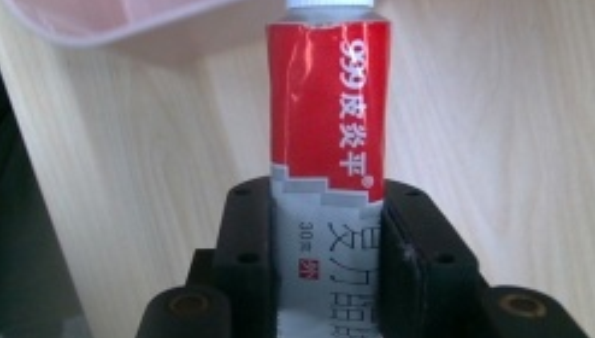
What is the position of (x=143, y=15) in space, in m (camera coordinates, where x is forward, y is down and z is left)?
(0.275, -0.080, 0.081)

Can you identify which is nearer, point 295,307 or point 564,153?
point 295,307

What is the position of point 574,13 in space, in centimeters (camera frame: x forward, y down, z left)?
(28.0, -8.0, -14.3)

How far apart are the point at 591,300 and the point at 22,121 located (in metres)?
0.330

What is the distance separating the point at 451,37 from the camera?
280 millimetres

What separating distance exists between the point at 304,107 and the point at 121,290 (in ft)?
0.805

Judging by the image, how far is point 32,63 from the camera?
0.277m

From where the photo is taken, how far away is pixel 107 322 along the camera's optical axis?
0.292m

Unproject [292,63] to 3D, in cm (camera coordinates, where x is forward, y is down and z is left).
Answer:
(8.1, -1.6, 0.1)

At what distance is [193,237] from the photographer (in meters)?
0.289

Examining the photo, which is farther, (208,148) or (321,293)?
(208,148)

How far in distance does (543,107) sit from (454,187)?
62 mm

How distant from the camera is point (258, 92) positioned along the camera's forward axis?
11.08 inches

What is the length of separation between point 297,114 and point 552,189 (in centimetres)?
25.1

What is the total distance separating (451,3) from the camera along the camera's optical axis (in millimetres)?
278

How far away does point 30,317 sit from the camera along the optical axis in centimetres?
40.0

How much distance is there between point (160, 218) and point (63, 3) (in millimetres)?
127

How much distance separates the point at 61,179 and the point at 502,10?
9.92 inches

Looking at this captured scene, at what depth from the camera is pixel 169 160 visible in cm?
28.4

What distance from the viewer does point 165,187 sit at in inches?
11.24

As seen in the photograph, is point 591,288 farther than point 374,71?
Yes
